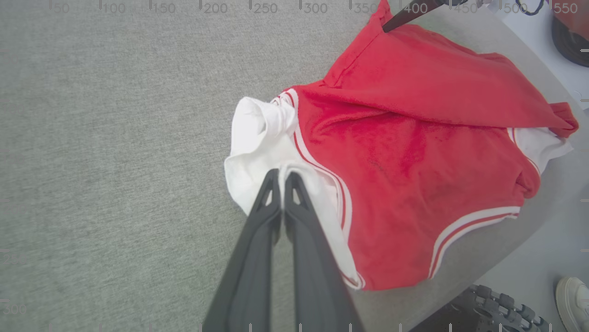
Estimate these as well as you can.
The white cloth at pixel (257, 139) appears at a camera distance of 15.8 centimetres.
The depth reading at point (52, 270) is 12.7 centimetres.
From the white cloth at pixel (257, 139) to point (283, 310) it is 12.0 centimetres.
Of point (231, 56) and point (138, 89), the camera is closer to point (138, 89).
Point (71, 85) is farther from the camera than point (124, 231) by 3.0 centimetres.
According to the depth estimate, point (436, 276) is 19.2 centimetres from the camera.
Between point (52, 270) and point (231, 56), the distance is 21.1 centimetres.
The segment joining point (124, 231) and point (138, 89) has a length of 11.4 centimetres.
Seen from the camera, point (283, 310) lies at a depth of 15.3 centimetres.
